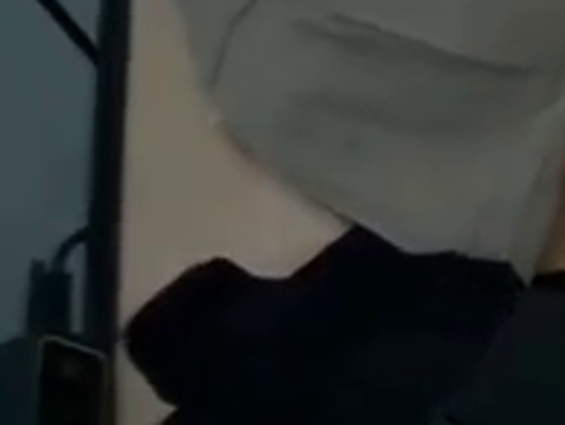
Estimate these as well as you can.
Q: Of the two, the surface at 384,145 and the surface at 159,224, which one is farther back? Format: JSON
A: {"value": "surface at 159,224"}
Q: Estimate the distance that separates the surface at 24,24 and the surface at 352,189. Use cm. Format: JSON
A: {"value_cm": 156.8}
Q: Not the pixel distance, the real one: how far is the surface at 235,104 from the surface at 10,162? Use cm. Format: JSON
A: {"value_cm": 135.5}
